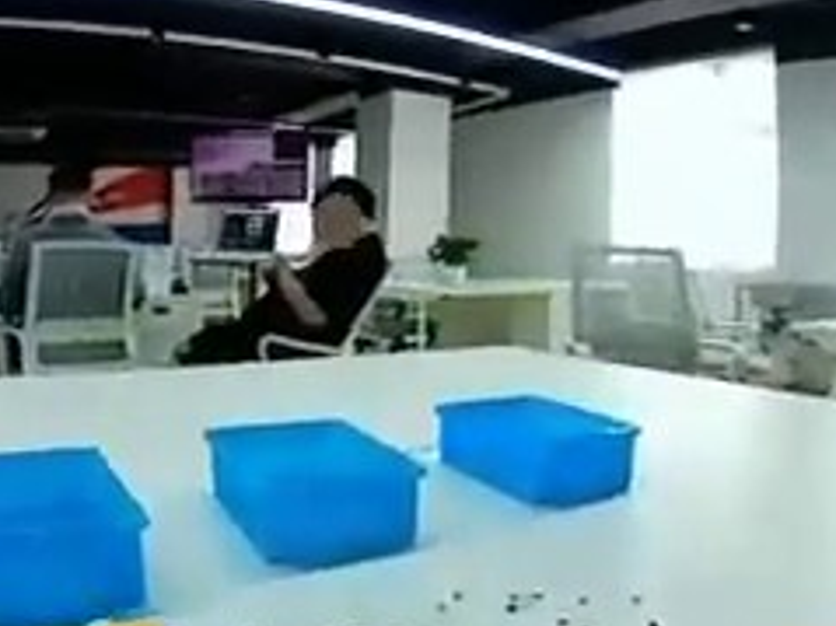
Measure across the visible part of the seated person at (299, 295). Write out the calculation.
Actual size: about 36.2 cm
Edges: (268, 268), (347, 337)
Size in the image = sqrt((347 - 268)^2 + (337 - 268)^2) = 105 px
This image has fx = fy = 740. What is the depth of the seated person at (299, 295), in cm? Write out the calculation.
Distance from the camera = focal length * actual size / size in the image = 740 * 36.2 / 105 = 255.1 cm
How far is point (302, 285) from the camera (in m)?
2.499
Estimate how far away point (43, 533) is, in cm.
33.2
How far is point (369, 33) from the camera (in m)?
4.814
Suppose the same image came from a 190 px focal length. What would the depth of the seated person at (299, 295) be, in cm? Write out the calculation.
Distance from the camera = focal length * actual size / size in the image = 190 * 36.2 / 105 = 65.5 cm
